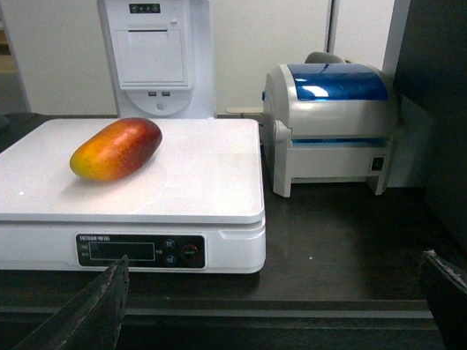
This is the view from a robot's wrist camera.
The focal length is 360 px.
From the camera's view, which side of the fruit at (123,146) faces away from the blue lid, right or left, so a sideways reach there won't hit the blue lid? left
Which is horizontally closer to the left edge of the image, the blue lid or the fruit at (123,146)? the fruit
